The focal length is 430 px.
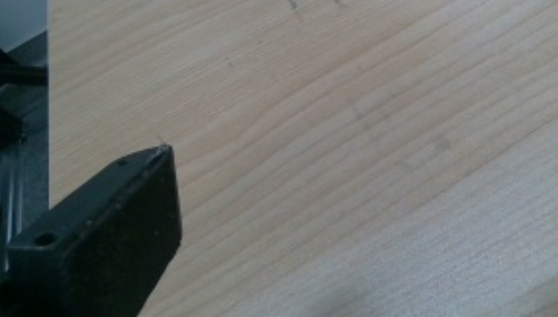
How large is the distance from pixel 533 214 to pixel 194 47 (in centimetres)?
18.3

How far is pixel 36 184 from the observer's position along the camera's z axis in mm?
1131

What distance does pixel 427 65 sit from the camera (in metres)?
0.17

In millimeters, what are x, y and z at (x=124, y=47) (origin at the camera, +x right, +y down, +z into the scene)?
(-90, -66, 259)

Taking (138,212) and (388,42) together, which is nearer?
(138,212)

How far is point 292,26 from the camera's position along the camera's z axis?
214 mm

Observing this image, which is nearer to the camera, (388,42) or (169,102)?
(388,42)

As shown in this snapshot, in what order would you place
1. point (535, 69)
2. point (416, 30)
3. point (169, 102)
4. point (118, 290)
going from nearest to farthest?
1. point (118, 290)
2. point (535, 69)
3. point (416, 30)
4. point (169, 102)

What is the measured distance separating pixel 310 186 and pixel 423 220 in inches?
1.80

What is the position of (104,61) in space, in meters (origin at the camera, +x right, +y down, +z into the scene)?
(-0.102, -0.057, 0.260)

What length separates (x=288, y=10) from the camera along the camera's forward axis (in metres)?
0.22

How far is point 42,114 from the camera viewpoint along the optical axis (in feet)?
4.16

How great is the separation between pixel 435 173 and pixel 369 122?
35 mm

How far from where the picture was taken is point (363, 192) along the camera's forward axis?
15.8 cm

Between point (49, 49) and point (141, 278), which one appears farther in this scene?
point (49, 49)

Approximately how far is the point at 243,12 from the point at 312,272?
0.15 metres

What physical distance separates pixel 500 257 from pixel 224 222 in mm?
103

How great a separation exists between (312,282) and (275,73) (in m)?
0.10

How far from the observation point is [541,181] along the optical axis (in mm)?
134

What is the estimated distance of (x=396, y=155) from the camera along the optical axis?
0.16 m

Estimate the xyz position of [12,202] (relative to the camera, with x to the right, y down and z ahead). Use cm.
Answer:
(-64.9, 10.6, 112.6)

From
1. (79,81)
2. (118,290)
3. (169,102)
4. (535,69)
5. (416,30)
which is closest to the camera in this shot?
(118,290)

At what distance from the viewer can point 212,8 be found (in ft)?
0.81
